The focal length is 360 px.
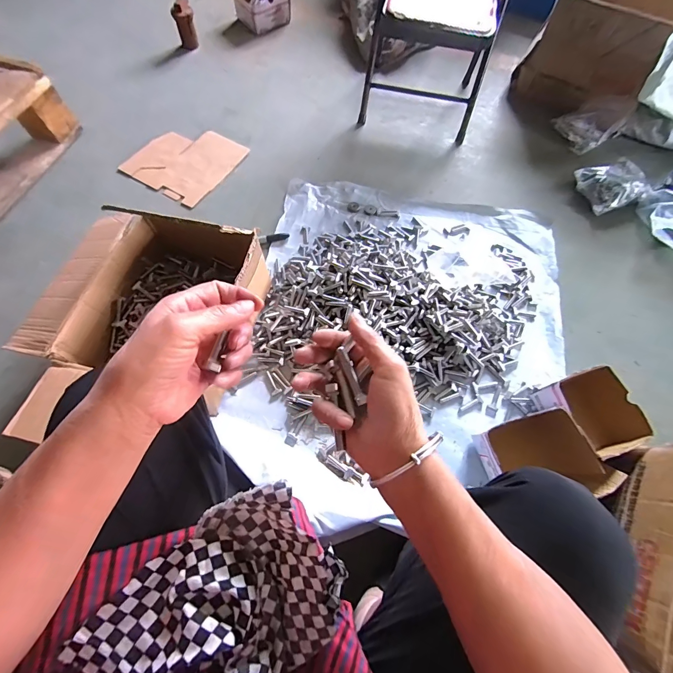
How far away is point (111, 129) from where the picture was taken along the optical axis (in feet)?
3.378

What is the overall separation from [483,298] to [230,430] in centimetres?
62.1

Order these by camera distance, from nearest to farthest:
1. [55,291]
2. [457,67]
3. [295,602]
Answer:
[295,602] → [55,291] → [457,67]

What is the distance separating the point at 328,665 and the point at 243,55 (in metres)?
1.643

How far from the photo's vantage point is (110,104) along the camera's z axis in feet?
3.450

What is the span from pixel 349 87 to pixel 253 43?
444 mm

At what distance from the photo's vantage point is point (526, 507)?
30.3 centimetres

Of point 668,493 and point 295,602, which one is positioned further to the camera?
point 668,493

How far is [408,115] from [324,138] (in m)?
0.282

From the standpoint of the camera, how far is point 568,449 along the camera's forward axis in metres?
0.632

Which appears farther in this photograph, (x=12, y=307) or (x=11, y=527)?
(x=12, y=307)

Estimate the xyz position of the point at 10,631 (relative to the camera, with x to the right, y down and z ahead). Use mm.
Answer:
(-202, 183, 221)

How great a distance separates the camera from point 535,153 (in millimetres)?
1104

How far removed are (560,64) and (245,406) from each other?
132.0 centimetres

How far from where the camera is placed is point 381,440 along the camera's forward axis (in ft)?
0.836

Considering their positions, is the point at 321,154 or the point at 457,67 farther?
the point at 457,67

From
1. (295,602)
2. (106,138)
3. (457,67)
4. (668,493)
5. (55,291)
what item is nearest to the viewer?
(295,602)

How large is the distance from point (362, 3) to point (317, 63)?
238 millimetres

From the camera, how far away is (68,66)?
108.1 cm

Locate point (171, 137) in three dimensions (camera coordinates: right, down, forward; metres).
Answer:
(-0.482, -0.583, 1.042)

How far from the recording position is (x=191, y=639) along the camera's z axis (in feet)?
0.809

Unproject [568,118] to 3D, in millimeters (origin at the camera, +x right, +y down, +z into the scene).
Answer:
(717, -675, 1104)

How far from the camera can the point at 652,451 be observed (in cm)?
61.5
